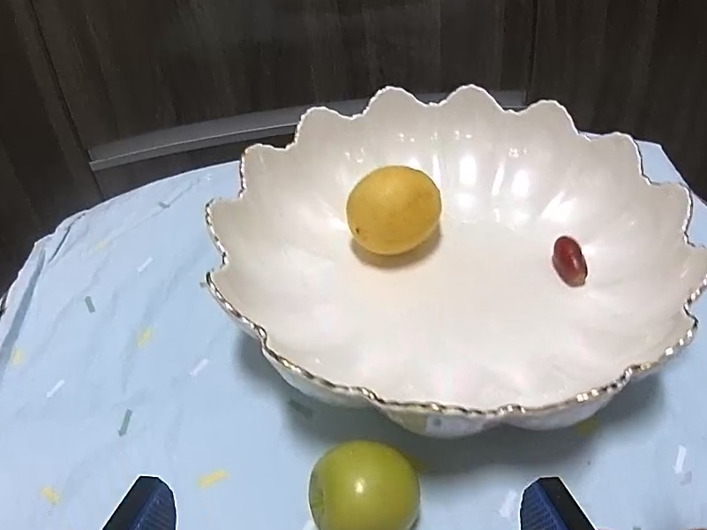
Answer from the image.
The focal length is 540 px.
**Question:** Considering only the image's vertical axis, to reach the green fruit at x=361, y=483, which way does the lemon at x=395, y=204 need to move?
**Answer:** down

**Question:** For a robot that picked up the green fruit at x=361, y=483, which way would it carry it to reach the white scalloped bowl at x=469, y=336, left or right in the frame?
**Answer:** right

**Question:** Relative to where the lemon is, is the green fruit at x=361, y=483 farther from the lens or closer to it?
**Answer:** closer

**Question:** In the picture, does the path from the white scalloped bowl at x=469, y=336 to the lemon go down or up?
**Answer:** up

**Question:** So the gripper opens to 100 millimetres. Is the lemon too wide for it? True or false?
**Answer:** false

